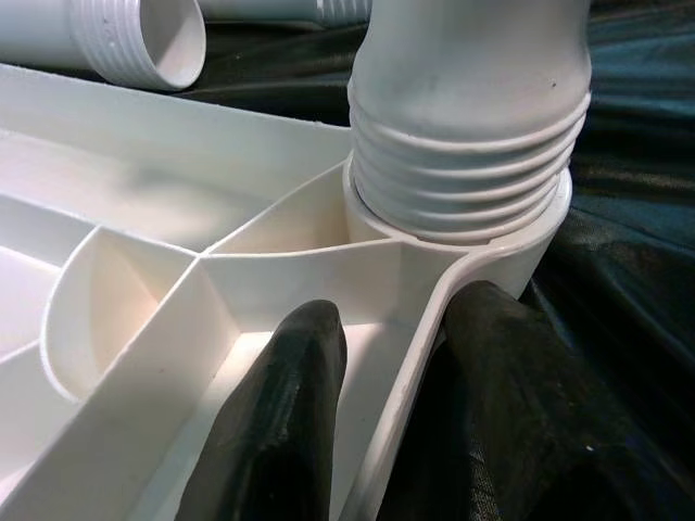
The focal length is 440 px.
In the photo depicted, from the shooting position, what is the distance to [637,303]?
12.4 cm

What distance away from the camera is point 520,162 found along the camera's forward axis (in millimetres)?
85

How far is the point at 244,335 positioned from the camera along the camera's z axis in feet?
0.462

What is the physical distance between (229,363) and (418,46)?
0.103 metres

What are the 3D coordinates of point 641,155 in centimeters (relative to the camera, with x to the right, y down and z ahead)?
(11.2, -4.0, 17.1)

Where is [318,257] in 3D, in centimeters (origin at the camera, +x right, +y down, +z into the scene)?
(-0.9, 0.0, 11.2)

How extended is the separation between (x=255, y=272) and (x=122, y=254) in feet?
0.159

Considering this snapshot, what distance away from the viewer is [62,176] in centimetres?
20.4

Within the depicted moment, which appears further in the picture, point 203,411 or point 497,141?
point 203,411

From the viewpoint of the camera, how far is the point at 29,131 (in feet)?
0.741

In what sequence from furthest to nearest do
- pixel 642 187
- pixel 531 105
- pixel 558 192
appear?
pixel 642 187 → pixel 558 192 → pixel 531 105

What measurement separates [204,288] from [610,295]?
116 mm

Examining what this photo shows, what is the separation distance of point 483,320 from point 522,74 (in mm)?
43

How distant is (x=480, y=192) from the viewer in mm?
89

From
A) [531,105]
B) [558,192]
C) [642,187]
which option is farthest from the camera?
[642,187]

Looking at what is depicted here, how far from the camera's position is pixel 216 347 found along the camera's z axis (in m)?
0.133

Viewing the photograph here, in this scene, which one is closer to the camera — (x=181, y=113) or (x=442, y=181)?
(x=442, y=181)

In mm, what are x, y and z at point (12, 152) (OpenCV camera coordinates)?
(-170, -54, 220)

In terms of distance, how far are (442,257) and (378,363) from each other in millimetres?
37

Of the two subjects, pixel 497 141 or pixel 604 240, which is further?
pixel 604 240

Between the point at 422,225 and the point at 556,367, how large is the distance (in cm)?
4.6

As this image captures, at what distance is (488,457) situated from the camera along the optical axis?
6.7 centimetres

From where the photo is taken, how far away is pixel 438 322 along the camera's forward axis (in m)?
0.088
